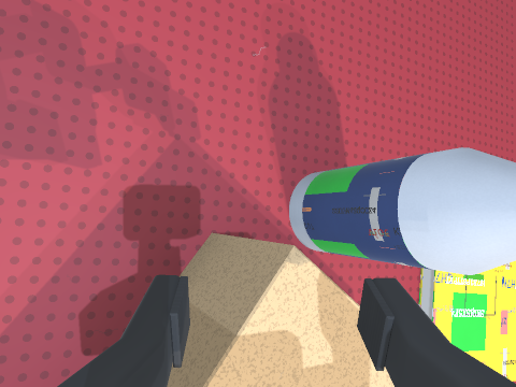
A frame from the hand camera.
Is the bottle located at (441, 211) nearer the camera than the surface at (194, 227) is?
yes
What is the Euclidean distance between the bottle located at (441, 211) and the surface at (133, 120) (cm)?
15.4cm
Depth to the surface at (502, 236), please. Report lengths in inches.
5.1in
